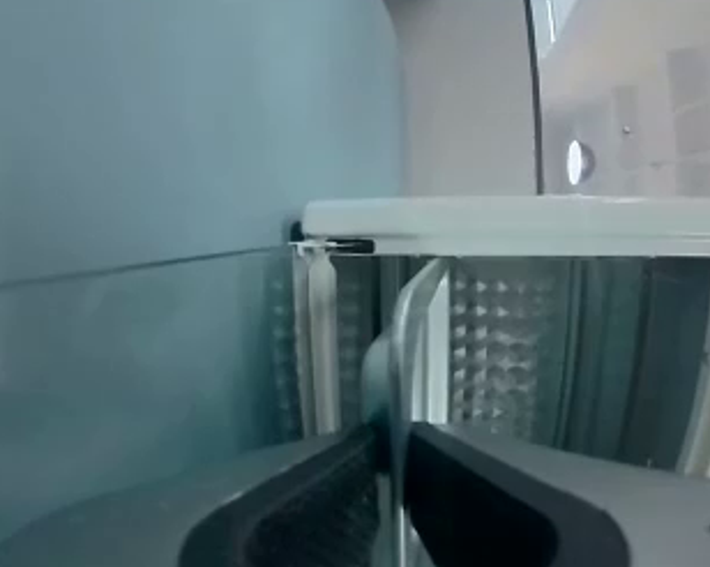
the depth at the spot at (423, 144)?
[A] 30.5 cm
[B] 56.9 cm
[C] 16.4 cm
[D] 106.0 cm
[B]

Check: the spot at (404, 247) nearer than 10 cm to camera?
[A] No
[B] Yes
[A]

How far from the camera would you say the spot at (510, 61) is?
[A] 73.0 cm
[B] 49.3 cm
[B]

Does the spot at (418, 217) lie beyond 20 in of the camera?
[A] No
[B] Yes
[A]

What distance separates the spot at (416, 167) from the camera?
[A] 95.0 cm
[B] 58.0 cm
[B]

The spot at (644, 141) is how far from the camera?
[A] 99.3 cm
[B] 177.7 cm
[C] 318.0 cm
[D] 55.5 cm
[C]

